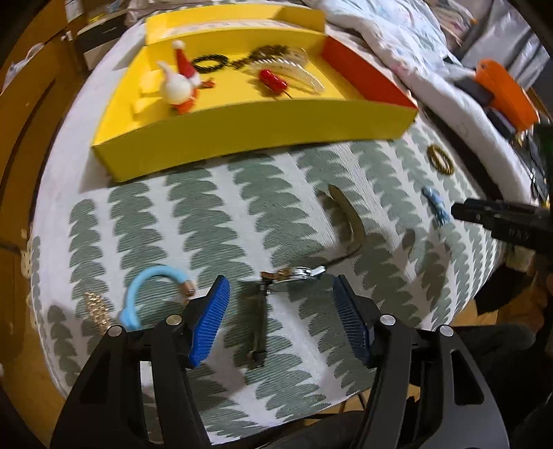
| which farther the spot at (239,304) vs the spot at (360,298) | The spot at (239,304). |
| nearer to lens (the spot at (316,250) / the spot at (216,293)) | The spot at (216,293). |
| sensor-to-spot at (421,143) distance | 25.9 centimetres. |
| camera range gap the spot at (450,308) over the spot at (410,338) | 12.9 centimetres. |
| Euclidean distance the spot at (450,308) to the spot at (316,250) | 20.3 centimetres. |
| range the spot at (239,304) to the spot at (216,293) | 6.7 centimetres. |
